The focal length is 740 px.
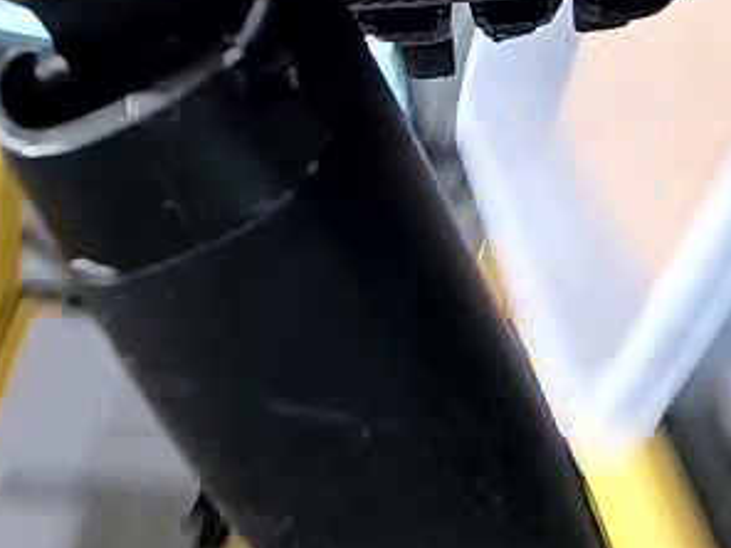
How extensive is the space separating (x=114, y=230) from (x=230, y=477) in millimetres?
27

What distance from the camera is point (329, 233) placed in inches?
2.39

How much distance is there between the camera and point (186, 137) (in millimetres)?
55

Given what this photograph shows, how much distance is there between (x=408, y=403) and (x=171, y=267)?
0.02m

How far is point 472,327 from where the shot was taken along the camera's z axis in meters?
0.07

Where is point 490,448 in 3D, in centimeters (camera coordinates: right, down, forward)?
(1.2, 1.6, 7.3)

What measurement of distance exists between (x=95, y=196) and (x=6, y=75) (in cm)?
1.3

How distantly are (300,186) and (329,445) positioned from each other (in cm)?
2.5

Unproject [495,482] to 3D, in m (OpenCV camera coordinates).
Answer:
(0.013, 0.020, 0.074)

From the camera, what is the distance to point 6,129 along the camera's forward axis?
0.187 feet

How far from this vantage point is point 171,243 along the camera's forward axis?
5.9cm

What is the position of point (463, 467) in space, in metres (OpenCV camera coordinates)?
(0.009, 0.018, 0.072)

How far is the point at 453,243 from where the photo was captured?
0.07 meters

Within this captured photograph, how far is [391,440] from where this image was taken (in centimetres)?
7.0

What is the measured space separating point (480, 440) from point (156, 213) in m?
0.04

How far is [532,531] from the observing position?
78 mm

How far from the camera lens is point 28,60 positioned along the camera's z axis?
6.2cm
